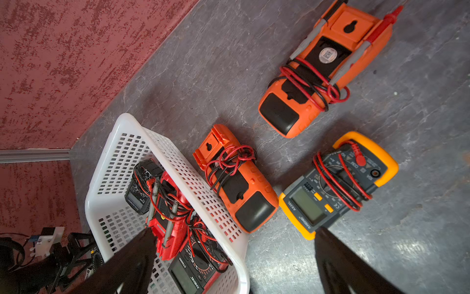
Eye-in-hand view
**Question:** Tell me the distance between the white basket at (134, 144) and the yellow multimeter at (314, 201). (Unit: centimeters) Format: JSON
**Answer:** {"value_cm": 36.4}

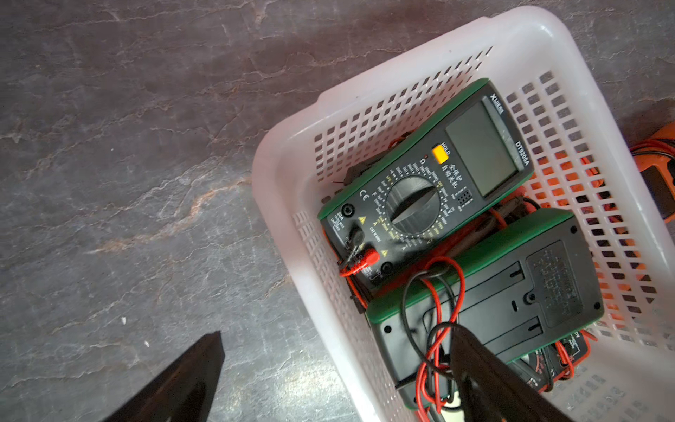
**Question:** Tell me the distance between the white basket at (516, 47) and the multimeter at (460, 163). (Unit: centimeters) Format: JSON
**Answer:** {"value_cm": 10.3}

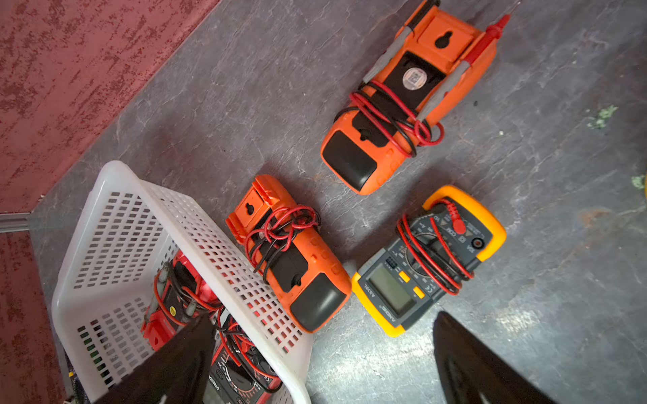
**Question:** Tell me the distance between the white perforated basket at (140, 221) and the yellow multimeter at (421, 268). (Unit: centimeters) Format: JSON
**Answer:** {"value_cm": 38.9}

